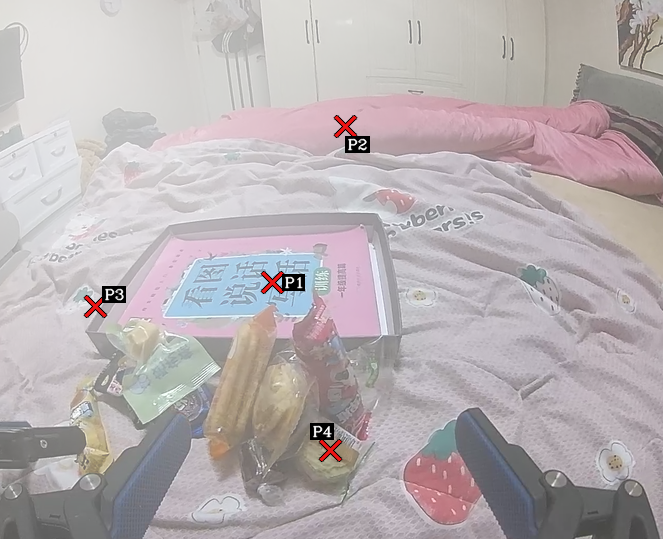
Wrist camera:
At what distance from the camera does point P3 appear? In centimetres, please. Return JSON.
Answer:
{"answer_cm": 33.9}
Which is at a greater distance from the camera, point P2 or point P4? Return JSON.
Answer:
{"answer": "point P2"}
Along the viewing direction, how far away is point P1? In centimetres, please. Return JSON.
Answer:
{"answer_cm": 35.0}
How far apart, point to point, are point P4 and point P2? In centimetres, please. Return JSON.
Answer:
{"answer_cm": 76.2}
